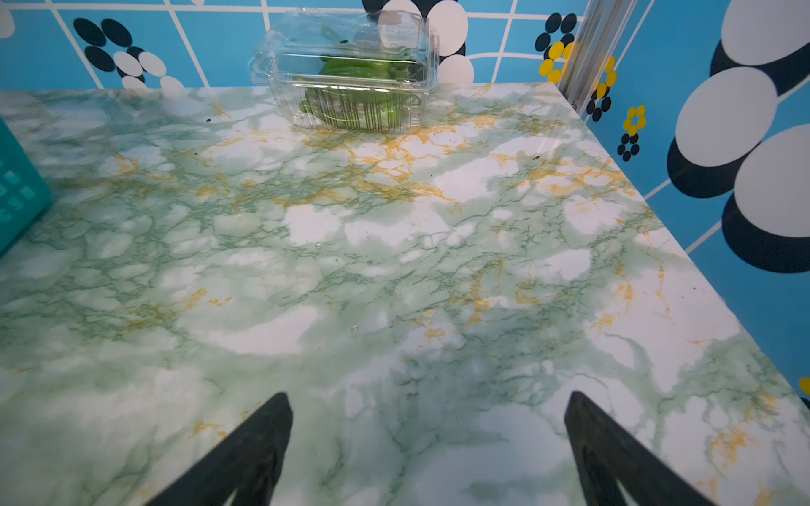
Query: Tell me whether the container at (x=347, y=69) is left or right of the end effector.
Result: left
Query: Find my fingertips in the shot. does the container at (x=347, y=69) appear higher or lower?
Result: higher
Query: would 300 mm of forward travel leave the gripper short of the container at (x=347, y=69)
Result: no
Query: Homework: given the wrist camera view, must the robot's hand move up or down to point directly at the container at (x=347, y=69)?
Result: up
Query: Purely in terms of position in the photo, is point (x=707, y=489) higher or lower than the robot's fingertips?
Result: lower
